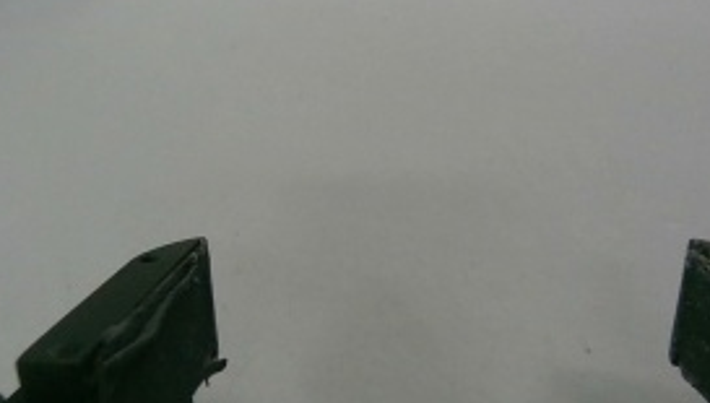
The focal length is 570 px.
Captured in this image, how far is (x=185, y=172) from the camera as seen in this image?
0.180 meters

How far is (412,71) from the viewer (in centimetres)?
20.2

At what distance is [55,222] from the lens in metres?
0.172

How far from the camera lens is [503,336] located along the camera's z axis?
5.44 inches

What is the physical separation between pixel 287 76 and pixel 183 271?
0.418 ft

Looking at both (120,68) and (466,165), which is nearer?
(466,165)

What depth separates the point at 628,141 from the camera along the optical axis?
0.571ft

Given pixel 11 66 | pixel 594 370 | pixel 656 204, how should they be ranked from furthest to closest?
pixel 11 66 → pixel 656 204 → pixel 594 370

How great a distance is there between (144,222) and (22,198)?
0.135ft

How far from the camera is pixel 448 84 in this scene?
0.646 ft

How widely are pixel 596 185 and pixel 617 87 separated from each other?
4.5 cm

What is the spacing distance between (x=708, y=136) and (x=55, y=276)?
0.199 m

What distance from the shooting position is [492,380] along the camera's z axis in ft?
0.432

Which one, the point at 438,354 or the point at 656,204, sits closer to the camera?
the point at 438,354

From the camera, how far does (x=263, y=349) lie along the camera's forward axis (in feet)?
0.464

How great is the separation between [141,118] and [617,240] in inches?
6.13

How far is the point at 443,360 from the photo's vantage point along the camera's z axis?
13.6 cm

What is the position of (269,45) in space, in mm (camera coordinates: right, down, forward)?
(-31, -57, 216)

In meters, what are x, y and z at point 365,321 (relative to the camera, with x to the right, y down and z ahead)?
(0.003, 0.031, 0.144)

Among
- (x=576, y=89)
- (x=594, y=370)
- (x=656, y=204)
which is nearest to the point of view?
(x=594, y=370)

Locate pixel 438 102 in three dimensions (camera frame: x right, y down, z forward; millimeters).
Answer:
(28, -33, 192)

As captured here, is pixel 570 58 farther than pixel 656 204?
Yes

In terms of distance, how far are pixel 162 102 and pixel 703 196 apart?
0.176m
